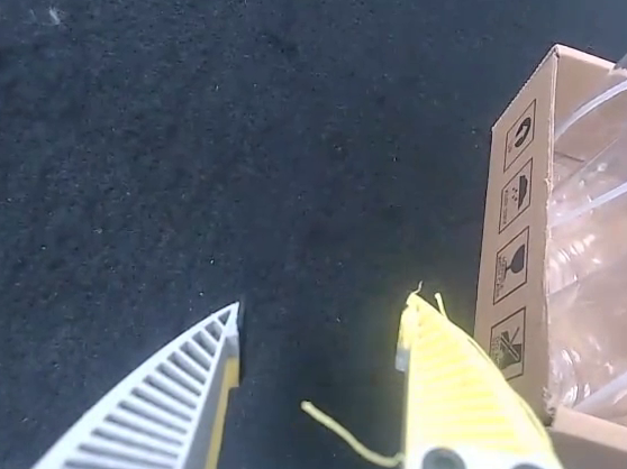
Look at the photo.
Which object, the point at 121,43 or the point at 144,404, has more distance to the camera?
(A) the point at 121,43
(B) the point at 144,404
(A)
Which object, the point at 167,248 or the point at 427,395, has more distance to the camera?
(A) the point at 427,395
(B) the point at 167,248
(B)
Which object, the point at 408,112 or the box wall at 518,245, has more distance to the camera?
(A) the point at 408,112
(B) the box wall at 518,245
(A)
